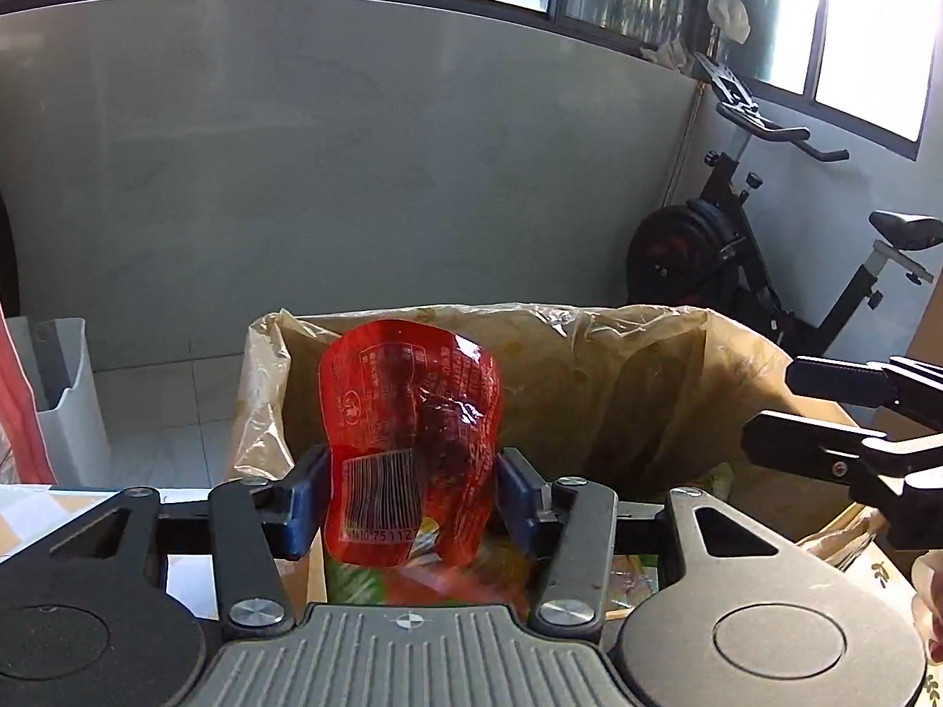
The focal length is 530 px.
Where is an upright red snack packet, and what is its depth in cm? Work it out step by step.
Position in the image: (412, 442)
Opposite edges: (327, 445), (496, 441)
Apparent size = sqrt((496 - 327)**2 + (445 - 441)**2) = 169 px
Actual size ~ 4.5 cm
Distance = focal length * actual size / apparent size = 530 * 4.5 / 169 = 14.1 cm
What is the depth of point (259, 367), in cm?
22.0
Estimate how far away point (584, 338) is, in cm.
30.4
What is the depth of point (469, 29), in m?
1.230
